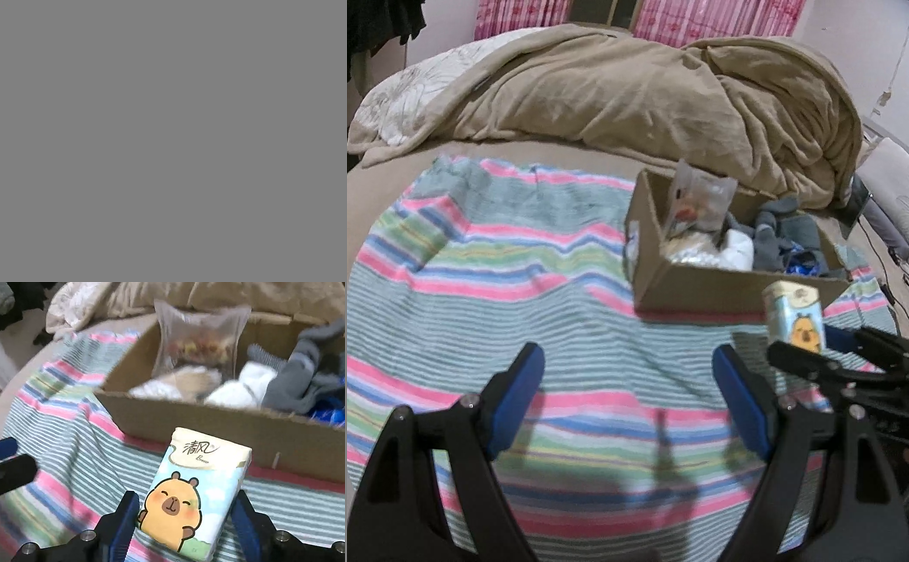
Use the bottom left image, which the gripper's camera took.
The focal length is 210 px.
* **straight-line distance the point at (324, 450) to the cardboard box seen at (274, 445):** 33 mm
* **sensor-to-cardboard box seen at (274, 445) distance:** 121 mm
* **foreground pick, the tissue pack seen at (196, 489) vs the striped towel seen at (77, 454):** The tissue pack
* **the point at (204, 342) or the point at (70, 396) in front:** The point at (204, 342)
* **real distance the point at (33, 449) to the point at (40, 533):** 148 mm
